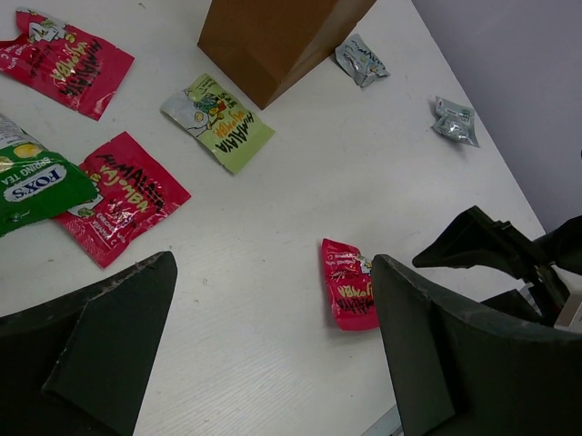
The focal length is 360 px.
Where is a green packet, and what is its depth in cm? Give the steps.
Position in the image: (205, 109)
Edge pixels: (184, 90), (255, 154)
Apparent size = √((255 - 184)² + (154 - 90)²) = 96 px
Real size ≈ 10.4 cm
Distance from the camera = focal length · real size / apparent size = 360 · 10.4 / 96 = 39.0 cm
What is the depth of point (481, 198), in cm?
60.9
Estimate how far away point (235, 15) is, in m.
0.377
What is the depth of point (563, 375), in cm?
5.0
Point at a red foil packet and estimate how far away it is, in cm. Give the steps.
Position in the image: (346, 268)
Edge pixels: (344, 244), (355, 330)
Apparent size = √((355 - 344)² + (330 - 244)²) = 87 px
Real size ≈ 9.5 cm
Distance from the camera = focal length · real size / apparent size = 360 · 9.5 / 87 = 39.3 cm
